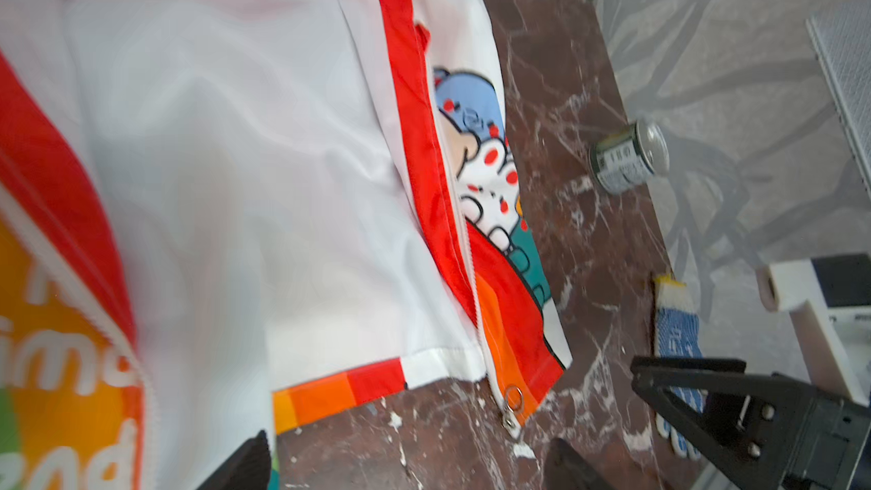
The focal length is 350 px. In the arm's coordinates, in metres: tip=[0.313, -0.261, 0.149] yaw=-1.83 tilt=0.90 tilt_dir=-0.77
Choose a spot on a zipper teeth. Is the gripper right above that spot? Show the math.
Zipper teeth: pixel (13, 213)
Where the gripper would land: (281, 412)
Gap right in the picture ≈ -0.126 m
Gap up in the picture ≈ 0.084 m
Picture right, in the arm's axes = (cos(yaw), sin(yaw)) = (cos(-1.83), sin(-1.83)) = (-0.256, -0.967)
Picture up, in the arm's axes = (-sin(yaw), cos(yaw)) = (0.967, -0.256)
Move = gap right × picture right + gap up × picture up = -0.126 × (-0.256, -0.967) + 0.084 × (0.967, -0.256) = (0.113, 0.100) m
New position = tip + move = (0.313, -0.261) + (0.113, 0.100) = (0.426, -0.161) m
Distance to move = √(0.113² + 0.100²) = 0.151 m
Lined up (within 0.02 m)? 0.151 ≥ 0.02, so no
